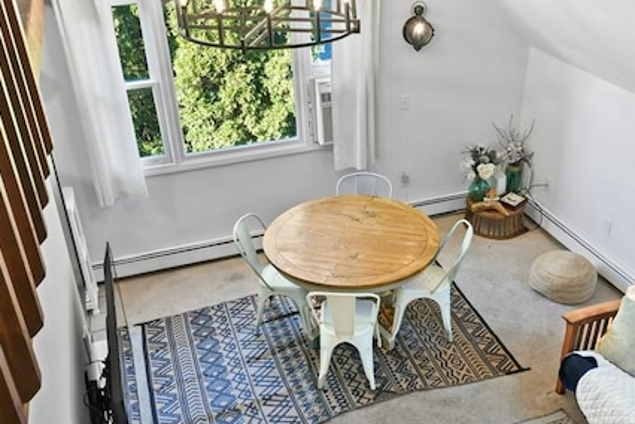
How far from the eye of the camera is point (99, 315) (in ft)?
16.1

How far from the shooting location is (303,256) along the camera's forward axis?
4.12 metres

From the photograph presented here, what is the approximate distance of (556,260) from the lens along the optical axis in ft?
15.8

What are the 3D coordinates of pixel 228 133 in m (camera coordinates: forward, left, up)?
(5.23, 0.67, 0.59)

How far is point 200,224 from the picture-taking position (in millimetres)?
5401

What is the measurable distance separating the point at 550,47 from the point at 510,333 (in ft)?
7.17

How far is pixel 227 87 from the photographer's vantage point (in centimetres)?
507

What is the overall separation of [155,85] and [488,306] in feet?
9.37

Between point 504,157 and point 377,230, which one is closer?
point 377,230

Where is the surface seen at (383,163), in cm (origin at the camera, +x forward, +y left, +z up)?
(564, -56, 41)

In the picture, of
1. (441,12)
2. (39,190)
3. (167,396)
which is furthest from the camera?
(441,12)

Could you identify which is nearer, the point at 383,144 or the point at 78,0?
the point at 78,0

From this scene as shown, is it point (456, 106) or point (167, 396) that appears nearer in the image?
point (167, 396)

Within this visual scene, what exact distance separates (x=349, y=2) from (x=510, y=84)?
10.8ft

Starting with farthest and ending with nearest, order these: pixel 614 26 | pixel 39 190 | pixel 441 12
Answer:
pixel 441 12, pixel 614 26, pixel 39 190

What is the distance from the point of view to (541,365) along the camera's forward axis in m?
4.25

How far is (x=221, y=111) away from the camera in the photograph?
5.14 m

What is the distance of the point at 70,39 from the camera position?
4402 mm

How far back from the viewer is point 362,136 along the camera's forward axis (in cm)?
532

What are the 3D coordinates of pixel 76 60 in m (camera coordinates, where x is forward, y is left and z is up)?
(4.48, 1.52, 0.96)

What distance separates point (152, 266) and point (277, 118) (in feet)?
4.98

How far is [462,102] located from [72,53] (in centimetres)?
298

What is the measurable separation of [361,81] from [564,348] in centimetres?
246
